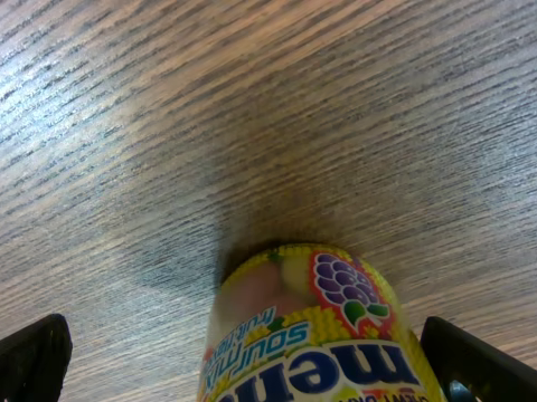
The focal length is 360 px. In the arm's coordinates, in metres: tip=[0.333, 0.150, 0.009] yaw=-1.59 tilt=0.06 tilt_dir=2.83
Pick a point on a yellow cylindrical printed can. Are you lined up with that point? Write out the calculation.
Yellow cylindrical printed can: at (311, 341)
Where the gripper would land: (246, 277)
Offset right in the image ≈ 0.014 m
Offset up in the image ≈ 0.014 m, ignoring height (the point only appears below the landing spot because of the viewpoint)
Image right, in the arm's axes = (cos(yaw), sin(yaw)) = (cos(-1.59), sin(-1.59)) = (-0.019, -1.000)
Image up, in the arm's axes = (-sin(yaw), cos(yaw)) = (1.000, -0.019)
Move = offset right * image right + offset up * image up = 0.014 * (-0.019, -1.000) + 0.014 * (1.000, -0.019) = (0.014, -0.014) m
New position = tip + move = (0.333, 0.150) + (0.014, -0.014) = (0.347, 0.136) m
Distance to move = sqrt(0.014^2 + (-0.014)^2) = 0.01980 m
Lined up (within 0.02 m)? 0.01980 < 0.02, so yes
